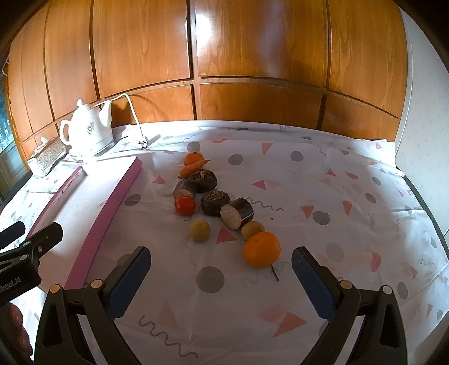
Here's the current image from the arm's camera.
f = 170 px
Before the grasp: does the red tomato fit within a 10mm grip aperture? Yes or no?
No.

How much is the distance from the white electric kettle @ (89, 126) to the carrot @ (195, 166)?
365mm.

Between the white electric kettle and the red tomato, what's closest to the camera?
The red tomato.

